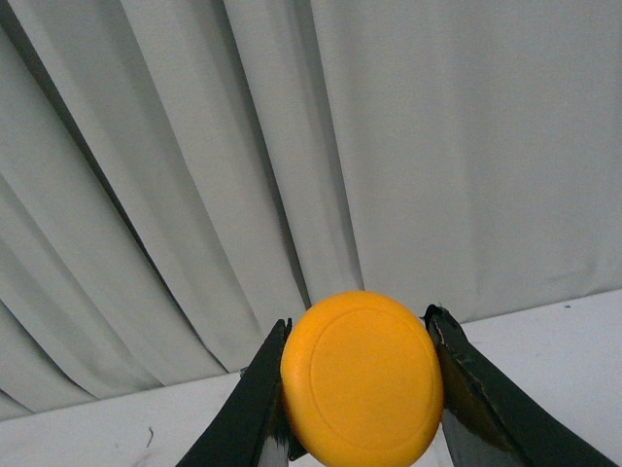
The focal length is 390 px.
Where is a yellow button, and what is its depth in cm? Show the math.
Pixel: (362, 372)
Edges: (283, 379), (440, 379)
Size in the image = 440 - 283 = 157 px
Physical size: about 3.3 cm
Depth = focal length * physical size / size in the image = 390 * 3.3 / 157 = 8.2 cm
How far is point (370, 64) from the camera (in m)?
0.350
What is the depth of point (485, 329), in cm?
50.5
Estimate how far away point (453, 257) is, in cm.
45.7
